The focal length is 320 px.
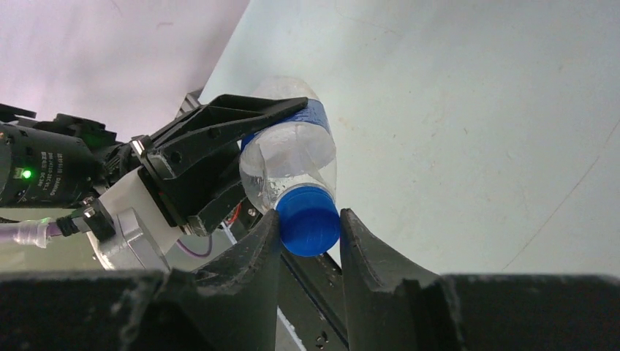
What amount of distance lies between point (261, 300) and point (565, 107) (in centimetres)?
37.2

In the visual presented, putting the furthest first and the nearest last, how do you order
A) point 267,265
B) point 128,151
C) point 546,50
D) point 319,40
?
point 319,40, point 546,50, point 128,151, point 267,265

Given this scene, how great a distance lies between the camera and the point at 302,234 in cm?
13.6

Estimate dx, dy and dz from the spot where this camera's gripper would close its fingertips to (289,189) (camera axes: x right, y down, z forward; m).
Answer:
(-0.010, -0.011, -0.001)

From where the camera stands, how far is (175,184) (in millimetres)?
218

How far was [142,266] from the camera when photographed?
17.4 cm

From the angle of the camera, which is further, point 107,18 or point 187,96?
point 187,96

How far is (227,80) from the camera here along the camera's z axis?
0.683 metres

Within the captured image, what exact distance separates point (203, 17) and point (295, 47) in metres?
0.265

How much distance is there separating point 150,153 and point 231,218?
0.405 m

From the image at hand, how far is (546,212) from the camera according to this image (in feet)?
1.024

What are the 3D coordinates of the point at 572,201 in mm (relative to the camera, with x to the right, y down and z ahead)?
(251, 25, 301)

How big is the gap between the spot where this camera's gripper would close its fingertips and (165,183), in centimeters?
11.6

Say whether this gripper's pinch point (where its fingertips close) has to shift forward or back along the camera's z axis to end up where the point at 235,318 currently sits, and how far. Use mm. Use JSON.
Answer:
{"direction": "back", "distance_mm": 91}

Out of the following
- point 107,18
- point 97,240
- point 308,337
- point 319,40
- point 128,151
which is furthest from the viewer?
point 107,18

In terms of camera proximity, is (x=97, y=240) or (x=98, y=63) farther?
(x=98, y=63)

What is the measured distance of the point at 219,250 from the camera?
23.67 inches

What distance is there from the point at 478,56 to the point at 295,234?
1.172ft

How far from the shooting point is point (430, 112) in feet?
1.313

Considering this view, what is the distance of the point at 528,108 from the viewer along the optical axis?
1.099 feet

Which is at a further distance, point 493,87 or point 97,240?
point 493,87

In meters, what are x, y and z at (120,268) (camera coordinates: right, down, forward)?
(-0.105, 0.050, 0.171)

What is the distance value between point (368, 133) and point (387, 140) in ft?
0.105

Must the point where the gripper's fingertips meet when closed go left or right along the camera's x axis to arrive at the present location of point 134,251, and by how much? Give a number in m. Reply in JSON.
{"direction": "left", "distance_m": 0.097}

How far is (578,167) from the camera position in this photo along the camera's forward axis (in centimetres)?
30.2

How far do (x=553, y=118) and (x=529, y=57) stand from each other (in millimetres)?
74

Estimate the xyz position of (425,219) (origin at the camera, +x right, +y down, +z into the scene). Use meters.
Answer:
(0.137, 0.052, 0.383)
